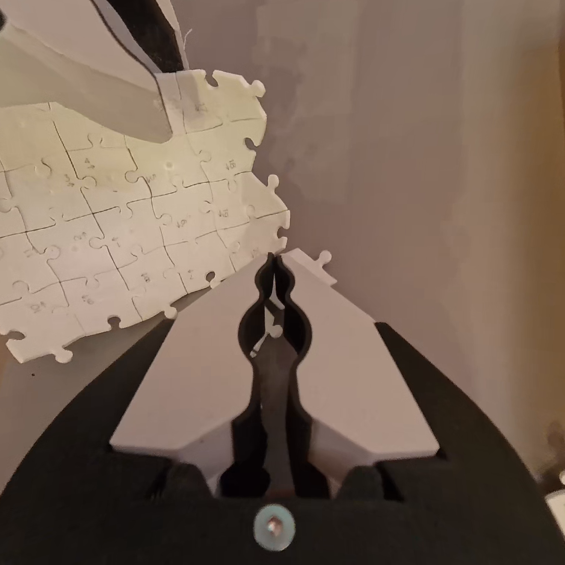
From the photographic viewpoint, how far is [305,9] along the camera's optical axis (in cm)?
19.7

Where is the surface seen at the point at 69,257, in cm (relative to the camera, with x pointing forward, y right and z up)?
(14.4, -9.1, 1.0)

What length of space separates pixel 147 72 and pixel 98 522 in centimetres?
11.7

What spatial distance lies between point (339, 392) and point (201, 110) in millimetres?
122

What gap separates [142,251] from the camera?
6.16 inches

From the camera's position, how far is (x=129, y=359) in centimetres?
8.1

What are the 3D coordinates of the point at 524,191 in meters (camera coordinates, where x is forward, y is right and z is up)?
(0.150, 0.102, 0.038)

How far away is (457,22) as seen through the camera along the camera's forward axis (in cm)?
17.5

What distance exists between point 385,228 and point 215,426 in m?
0.121

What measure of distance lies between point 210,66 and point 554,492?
0.828ft

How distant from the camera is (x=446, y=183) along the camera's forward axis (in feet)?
0.516

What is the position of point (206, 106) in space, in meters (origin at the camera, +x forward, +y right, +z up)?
(0.138, -0.031, 0.070)

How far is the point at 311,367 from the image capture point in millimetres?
81

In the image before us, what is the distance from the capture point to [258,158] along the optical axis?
0.180 metres

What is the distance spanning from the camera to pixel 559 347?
13.3 cm

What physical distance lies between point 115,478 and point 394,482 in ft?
0.157

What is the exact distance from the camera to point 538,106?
0.515 ft
